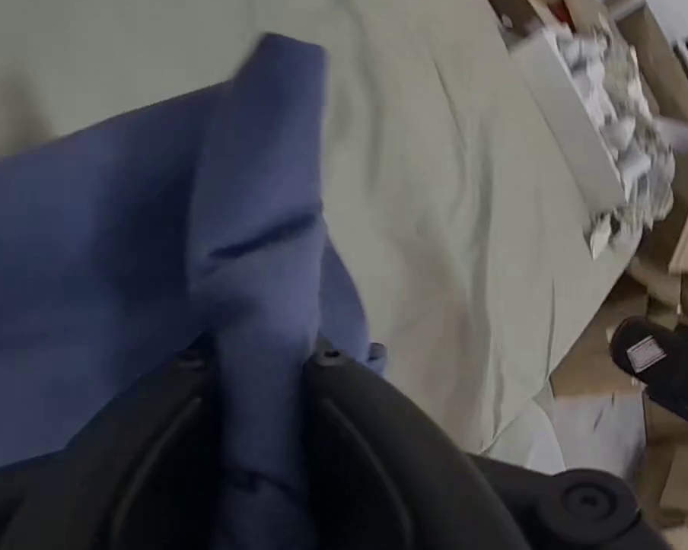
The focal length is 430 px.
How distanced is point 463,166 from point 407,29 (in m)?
0.149

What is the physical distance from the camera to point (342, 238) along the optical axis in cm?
27.1

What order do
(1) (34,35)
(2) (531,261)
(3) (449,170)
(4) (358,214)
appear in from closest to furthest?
(1) (34,35)
(4) (358,214)
(3) (449,170)
(2) (531,261)

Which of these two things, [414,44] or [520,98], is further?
[520,98]

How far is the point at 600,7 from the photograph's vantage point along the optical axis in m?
1.102

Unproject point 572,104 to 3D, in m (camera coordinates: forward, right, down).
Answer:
(0.540, 0.337, -0.217)

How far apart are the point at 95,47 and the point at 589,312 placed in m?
0.586

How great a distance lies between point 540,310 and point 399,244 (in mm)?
210

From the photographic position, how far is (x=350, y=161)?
0.289m

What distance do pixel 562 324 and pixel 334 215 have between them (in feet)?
1.056

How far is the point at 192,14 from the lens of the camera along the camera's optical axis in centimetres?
22.7

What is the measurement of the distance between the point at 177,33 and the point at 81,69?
6.9 centimetres

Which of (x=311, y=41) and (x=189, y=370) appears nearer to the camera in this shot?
(x=189, y=370)

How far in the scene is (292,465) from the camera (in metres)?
0.093

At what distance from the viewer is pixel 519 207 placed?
43.6cm

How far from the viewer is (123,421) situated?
0.232ft

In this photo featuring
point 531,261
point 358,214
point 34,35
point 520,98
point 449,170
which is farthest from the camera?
point 520,98

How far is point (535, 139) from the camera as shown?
518mm

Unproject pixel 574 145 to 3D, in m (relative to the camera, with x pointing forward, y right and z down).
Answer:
(0.568, 0.344, -0.165)

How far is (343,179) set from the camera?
282 millimetres

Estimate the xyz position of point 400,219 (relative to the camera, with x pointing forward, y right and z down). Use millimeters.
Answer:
(310, 41, -39)

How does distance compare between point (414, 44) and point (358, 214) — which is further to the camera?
point (414, 44)

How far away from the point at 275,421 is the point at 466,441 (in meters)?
0.261
